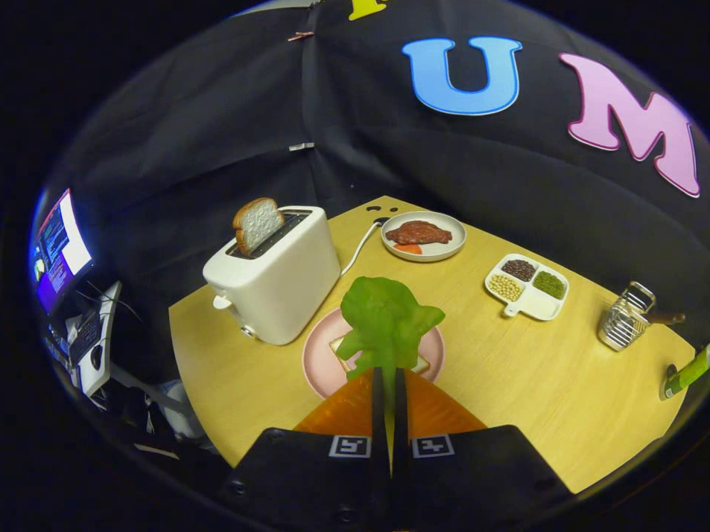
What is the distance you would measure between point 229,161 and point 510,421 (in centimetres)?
107.9

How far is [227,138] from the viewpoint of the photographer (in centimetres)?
67.3

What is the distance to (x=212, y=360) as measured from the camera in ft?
1.219

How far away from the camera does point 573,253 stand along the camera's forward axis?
0.404 metres

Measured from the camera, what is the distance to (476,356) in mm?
305

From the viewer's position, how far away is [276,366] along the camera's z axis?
0.347m

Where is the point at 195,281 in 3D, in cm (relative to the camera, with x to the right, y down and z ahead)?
(-67.1, 6.4, 86.0)

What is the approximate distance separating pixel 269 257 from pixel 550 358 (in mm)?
450

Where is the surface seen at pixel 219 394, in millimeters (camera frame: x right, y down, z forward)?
(-243, 241, 312)

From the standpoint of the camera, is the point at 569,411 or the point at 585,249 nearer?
the point at 569,411

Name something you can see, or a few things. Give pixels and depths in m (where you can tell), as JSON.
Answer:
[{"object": "leafy greens", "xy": [386, 322]}, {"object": "pink plate", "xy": [319, 361], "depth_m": 0.326}]

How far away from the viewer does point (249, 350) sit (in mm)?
381

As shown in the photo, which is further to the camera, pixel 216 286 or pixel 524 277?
pixel 524 277

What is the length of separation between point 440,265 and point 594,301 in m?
0.355

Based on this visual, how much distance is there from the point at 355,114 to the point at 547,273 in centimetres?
82.0

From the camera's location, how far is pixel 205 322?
452 millimetres

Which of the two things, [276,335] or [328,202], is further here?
[328,202]

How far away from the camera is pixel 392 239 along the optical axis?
575mm
